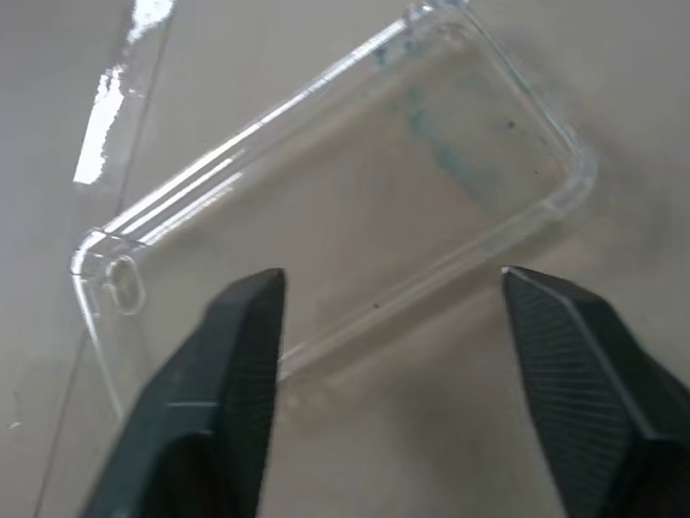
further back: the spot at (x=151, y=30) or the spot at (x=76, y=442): the spot at (x=151, y=30)
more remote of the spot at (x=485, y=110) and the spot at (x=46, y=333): the spot at (x=46, y=333)
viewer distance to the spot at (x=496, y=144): 0.117 m
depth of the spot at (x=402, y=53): 0.131 m
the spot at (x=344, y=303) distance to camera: 0.123 m
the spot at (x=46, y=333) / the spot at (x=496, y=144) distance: 0.152 m
